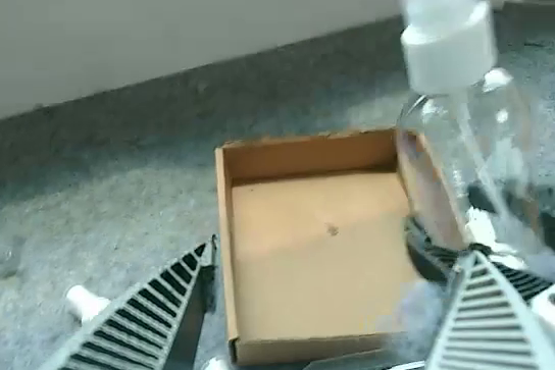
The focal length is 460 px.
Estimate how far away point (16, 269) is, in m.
0.35
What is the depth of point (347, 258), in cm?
33.3
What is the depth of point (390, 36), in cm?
49.2
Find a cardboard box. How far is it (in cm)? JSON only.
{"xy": [317, 268], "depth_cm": 33.0}
